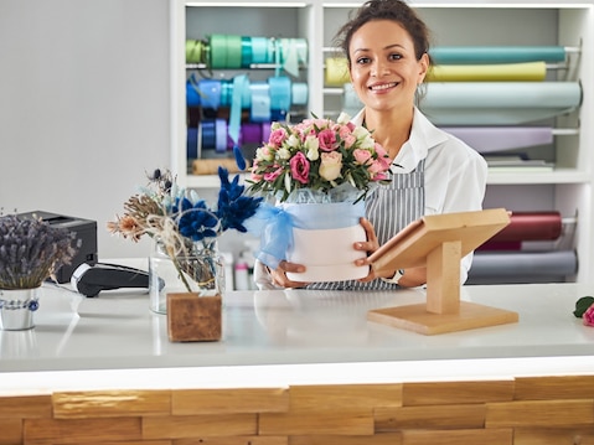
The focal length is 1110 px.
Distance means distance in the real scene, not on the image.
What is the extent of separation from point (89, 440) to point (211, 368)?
0.28 meters

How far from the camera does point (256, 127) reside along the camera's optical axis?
4352mm

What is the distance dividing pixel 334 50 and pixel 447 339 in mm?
2165

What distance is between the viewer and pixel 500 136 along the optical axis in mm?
4490

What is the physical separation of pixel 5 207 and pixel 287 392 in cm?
271

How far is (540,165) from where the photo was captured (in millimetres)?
4528

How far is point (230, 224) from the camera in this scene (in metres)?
2.39

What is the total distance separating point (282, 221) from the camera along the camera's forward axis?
2.69 m

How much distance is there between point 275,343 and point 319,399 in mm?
145

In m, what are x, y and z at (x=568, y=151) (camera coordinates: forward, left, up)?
(4.65, -1.14, 0.30)

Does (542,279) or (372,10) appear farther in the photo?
(542,279)

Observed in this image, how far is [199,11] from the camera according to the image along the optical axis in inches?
181

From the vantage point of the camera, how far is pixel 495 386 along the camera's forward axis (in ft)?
7.57

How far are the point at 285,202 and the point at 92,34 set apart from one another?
2.17 m

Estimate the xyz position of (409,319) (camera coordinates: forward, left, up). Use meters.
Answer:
(2.46, -0.25, -0.21)

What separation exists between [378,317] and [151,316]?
0.53m

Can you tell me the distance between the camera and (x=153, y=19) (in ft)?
15.1

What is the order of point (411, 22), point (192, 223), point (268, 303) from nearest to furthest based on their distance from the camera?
1. point (192, 223)
2. point (268, 303)
3. point (411, 22)

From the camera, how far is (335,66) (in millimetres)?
4285

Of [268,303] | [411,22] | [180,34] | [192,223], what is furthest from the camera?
[180,34]

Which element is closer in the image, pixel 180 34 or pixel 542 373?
pixel 542 373

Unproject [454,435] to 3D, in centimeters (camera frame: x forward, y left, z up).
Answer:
(232, -33, -45)
